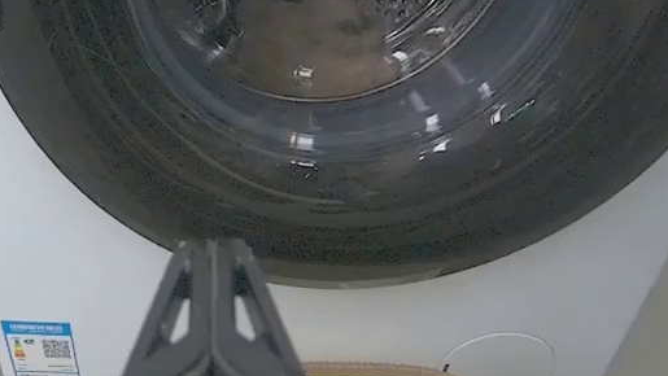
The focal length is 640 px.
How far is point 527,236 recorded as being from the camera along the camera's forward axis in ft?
1.643

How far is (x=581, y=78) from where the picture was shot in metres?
0.452

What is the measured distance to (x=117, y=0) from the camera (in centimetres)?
42.4

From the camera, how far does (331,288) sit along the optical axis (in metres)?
0.580

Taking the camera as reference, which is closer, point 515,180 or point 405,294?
point 515,180

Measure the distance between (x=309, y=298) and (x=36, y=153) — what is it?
10.65 inches

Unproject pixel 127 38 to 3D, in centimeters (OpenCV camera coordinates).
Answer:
(-14.5, -10.6, 43.6)

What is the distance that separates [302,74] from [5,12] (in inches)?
8.74

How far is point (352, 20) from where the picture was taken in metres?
0.485

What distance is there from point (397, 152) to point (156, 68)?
0.625 feet

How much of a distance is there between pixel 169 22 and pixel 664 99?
337 mm

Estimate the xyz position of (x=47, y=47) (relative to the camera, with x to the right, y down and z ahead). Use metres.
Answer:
(-0.191, -0.095, 0.404)

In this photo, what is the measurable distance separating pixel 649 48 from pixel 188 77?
30.9 centimetres

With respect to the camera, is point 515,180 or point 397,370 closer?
point 515,180

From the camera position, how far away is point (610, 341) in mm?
653

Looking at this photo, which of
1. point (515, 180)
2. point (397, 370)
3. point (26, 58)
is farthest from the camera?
point (397, 370)

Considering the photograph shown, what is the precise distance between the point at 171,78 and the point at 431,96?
0.204m

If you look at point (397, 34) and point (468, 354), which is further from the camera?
point (468, 354)

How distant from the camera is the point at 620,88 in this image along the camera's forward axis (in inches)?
17.65

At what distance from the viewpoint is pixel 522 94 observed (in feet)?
1.536

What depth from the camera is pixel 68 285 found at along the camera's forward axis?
21.58 inches

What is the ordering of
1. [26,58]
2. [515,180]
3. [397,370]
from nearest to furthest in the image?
[26,58] < [515,180] < [397,370]

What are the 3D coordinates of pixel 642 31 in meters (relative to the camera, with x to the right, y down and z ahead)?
(0.189, -0.097, 0.434)
